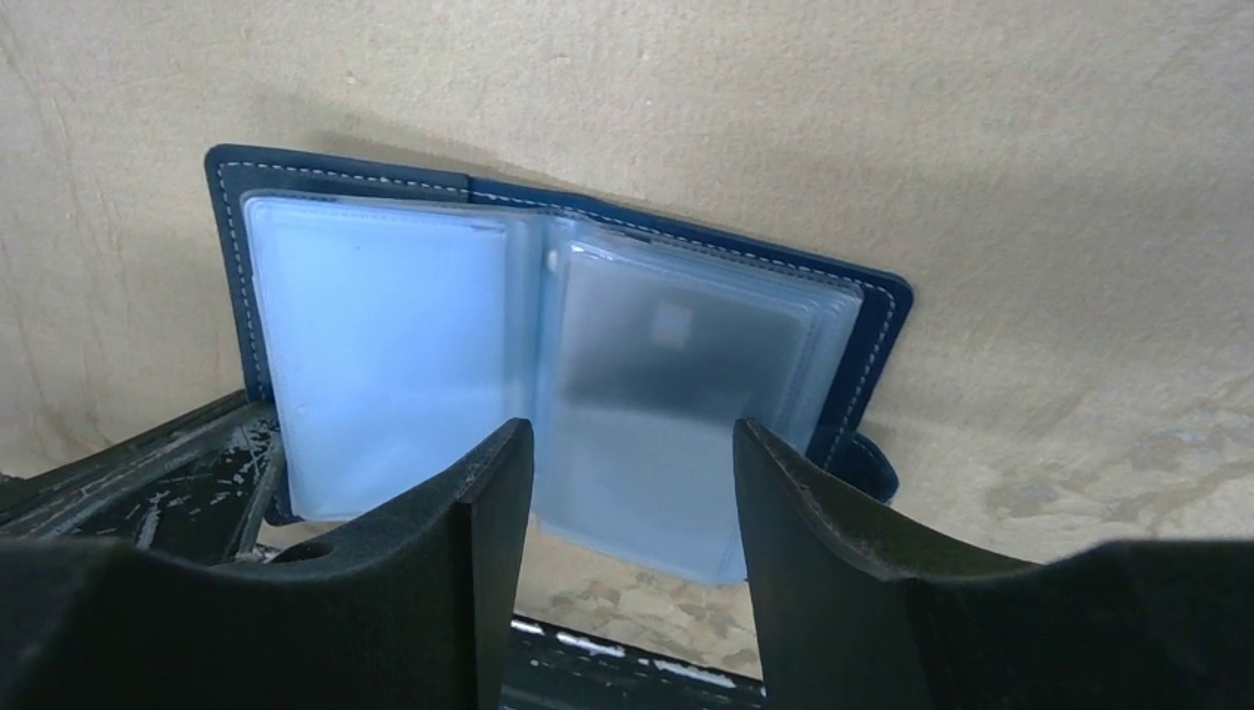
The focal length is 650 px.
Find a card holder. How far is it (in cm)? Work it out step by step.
Location: (454, 303)
Endpoints: (240, 330), (856, 417)
Size in pixels = sqrt((856 - 240)**2 + (417 - 330)**2) = 622 px
Actual size ~ 15.0 cm
Distance from the camera = focal length * actual size / size in pixels = 650 * 15.0 / 622 = 15.7 cm
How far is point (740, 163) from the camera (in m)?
0.134
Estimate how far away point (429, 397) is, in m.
0.160
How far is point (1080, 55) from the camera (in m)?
0.110
